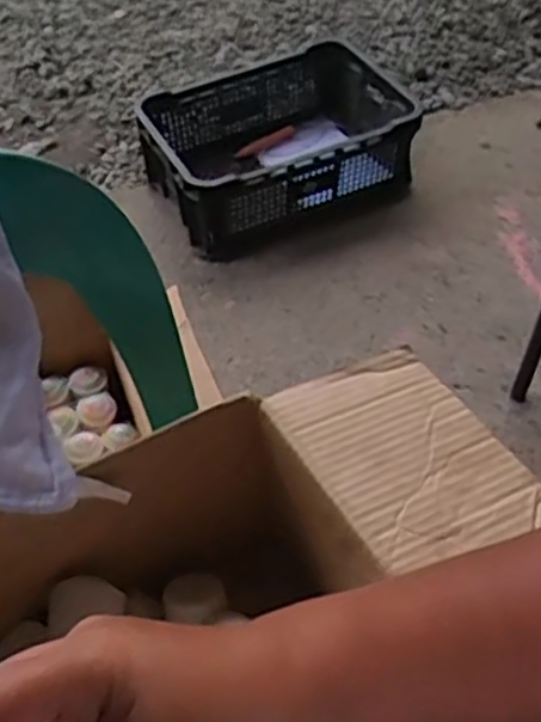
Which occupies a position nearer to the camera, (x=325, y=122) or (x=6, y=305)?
(x=6, y=305)

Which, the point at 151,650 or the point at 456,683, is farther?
the point at 456,683

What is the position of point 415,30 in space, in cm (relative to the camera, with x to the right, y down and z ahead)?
(39.6, -90.8, 220.3)

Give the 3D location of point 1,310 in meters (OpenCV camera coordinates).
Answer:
(-0.179, -0.034, 0.518)

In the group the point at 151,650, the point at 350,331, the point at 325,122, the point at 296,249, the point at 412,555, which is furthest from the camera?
the point at 325,122

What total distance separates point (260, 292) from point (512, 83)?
1014 mm

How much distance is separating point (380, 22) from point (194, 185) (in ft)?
3.351

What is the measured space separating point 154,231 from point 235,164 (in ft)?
1.434

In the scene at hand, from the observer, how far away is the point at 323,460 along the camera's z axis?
530 millimetres

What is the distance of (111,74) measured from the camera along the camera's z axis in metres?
2.101

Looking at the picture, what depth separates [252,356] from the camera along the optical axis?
1457mm

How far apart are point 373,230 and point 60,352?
793 mm

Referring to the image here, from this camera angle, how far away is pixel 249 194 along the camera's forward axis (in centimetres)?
157.3

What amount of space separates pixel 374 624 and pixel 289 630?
3.6 cm

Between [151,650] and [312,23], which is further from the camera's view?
[312,23]

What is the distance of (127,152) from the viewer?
75.52 inches

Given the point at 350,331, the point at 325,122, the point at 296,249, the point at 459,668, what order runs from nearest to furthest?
the point at 459,668 < the point at 350,331 < the point at 296,249 < the point at 325,122

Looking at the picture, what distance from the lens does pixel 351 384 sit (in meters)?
0.583

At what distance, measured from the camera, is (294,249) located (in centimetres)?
166.0

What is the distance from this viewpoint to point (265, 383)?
4.636ft

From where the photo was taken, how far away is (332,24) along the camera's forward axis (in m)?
2.202

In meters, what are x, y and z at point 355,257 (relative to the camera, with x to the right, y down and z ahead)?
(0.175, -0.214, 1.649)

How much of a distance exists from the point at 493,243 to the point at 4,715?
1.581 m
